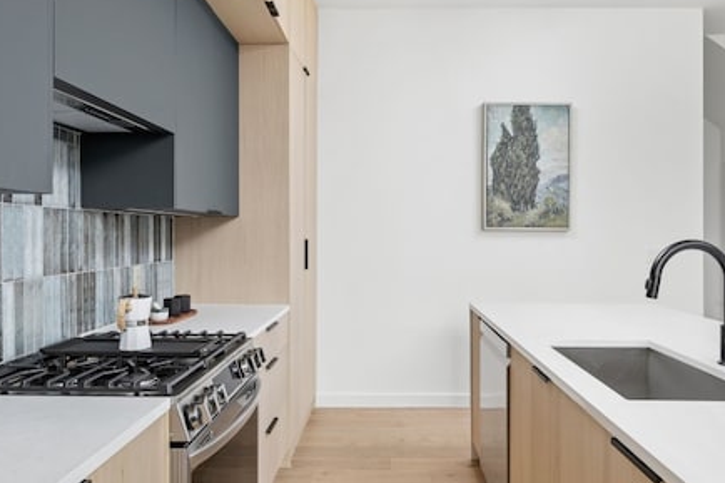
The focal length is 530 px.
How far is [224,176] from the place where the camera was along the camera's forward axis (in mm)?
2602

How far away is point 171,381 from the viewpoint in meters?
1.33

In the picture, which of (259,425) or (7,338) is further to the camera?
(259,425)

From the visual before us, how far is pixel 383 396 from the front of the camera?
3.77 metres

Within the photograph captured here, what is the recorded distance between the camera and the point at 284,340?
2673 mm

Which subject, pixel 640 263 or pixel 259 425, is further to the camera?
pixel 640 263

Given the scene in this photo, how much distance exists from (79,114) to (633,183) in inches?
136

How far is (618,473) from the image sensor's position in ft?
3.34

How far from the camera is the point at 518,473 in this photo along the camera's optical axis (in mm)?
1787

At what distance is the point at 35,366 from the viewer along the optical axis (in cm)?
153

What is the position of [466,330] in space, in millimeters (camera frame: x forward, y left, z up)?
(3749, -752, -626)

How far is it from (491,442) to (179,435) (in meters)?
1.41

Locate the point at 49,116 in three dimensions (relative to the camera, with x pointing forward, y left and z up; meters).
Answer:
(1.17, 0.66, 0.27)

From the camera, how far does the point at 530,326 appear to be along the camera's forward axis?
2.02 metres

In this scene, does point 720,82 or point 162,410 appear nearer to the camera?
point 162,410

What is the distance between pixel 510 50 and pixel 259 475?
3.10 meters

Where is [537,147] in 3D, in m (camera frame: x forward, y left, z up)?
(3.65, -1.24, 0.66)

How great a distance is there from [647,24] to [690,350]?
9.72 ft

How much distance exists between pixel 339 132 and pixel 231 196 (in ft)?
4.24

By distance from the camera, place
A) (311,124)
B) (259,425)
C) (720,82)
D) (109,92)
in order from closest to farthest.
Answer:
(109,92) < (259,425) < (311,124) < (720,82)

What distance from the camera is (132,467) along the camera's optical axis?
1.11 m

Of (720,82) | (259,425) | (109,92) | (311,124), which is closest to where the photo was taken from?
(109,92)

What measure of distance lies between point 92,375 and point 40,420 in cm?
30
